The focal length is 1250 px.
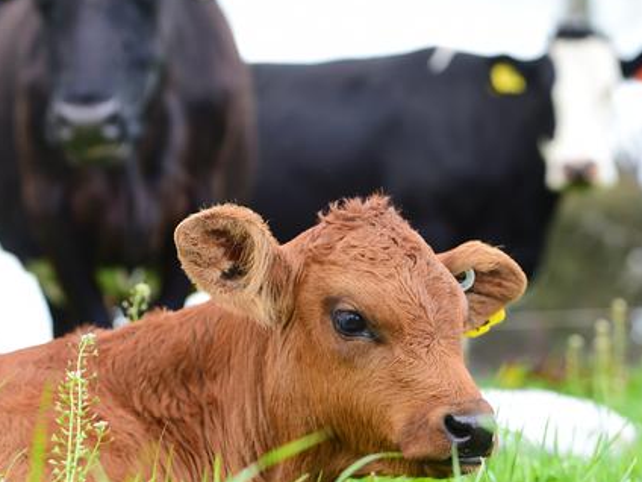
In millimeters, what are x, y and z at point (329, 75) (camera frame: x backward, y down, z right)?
(-12045, -1600, 81)

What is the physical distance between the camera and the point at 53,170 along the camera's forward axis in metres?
7.93

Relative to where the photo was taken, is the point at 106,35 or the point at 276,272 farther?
the point at 106,35

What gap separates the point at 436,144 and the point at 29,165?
15.3 ft

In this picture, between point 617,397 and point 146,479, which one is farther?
point 617,397

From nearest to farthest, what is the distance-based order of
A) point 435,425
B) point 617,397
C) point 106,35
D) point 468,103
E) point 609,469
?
point 435,425 < point 609,469 < point 106,35 < point 617,397 < point 468,103

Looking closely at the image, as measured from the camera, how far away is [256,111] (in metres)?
11.4

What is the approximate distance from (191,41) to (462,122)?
4248 millimetres

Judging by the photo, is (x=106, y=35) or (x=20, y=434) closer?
(x=20, y=434)

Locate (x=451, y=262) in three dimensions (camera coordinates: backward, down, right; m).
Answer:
(-4.09, 0.07, 0.43)

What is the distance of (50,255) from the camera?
7.91m

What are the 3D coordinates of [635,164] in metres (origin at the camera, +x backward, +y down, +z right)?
(-39.46, -2.39, 9.80)

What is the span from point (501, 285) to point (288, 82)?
789 centimetres

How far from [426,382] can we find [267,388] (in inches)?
22.1

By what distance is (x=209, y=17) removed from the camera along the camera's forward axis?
855 cm

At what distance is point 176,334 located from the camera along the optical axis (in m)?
3.96

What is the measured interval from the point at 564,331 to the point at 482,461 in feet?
91.2

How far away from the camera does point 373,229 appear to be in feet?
12.4

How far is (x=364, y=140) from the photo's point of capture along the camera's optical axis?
11.4 m

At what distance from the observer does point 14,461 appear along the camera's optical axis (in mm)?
3469

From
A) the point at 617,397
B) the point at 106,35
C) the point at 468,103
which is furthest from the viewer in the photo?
the point at 468,103

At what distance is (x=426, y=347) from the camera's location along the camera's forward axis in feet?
11.5

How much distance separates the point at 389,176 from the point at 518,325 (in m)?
19.9
